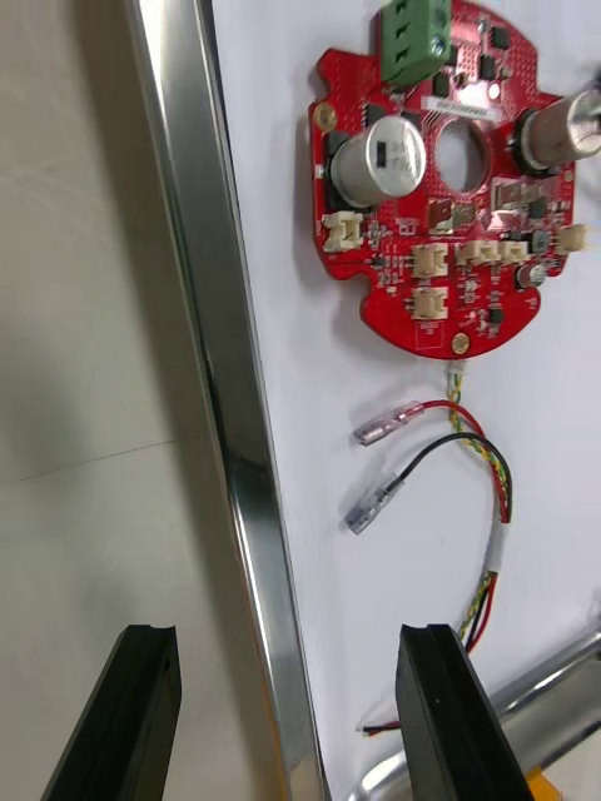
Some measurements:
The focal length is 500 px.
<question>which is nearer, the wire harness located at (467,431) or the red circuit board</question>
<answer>red circuit board</answer>
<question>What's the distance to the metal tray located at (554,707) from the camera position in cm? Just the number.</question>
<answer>24.2</answer>
